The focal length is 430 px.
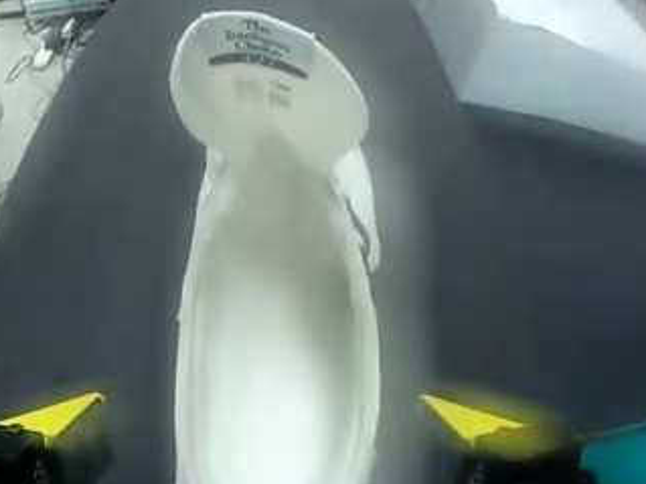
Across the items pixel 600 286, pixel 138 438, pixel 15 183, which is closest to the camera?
pixel 138 438

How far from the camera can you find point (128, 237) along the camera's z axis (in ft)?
0.853

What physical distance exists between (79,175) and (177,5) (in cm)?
25.2

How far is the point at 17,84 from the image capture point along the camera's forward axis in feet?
4.353

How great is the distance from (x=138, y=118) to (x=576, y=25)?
2.071ft

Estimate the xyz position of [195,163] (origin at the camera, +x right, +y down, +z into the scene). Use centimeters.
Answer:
(-9.2, -5.8, 29.6)

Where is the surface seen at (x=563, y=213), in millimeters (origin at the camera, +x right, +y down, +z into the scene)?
(209, -24, 327)

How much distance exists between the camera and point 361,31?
410 mm

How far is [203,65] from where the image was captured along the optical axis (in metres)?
0.124

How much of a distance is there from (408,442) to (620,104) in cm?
39.8

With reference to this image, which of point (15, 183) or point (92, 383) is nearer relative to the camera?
point (92, 383)

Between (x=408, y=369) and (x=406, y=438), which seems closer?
(x=406, y=438)

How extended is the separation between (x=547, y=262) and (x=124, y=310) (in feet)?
0.993

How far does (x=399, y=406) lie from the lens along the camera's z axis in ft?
0.769

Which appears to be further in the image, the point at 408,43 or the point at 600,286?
the point at 408,43

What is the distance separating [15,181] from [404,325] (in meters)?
0.306

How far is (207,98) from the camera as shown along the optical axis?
13.2cm

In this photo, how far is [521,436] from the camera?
76mm

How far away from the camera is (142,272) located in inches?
9.84

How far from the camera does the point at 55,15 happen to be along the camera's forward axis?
147.4 centimetres

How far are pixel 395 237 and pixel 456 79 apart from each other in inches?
7.40

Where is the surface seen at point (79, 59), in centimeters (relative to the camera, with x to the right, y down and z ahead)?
(-23.4, -18.3, 34.5)

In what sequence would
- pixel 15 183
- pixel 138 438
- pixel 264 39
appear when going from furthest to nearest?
pixel 15 183 → pixel 138 438 → pixel 264 39
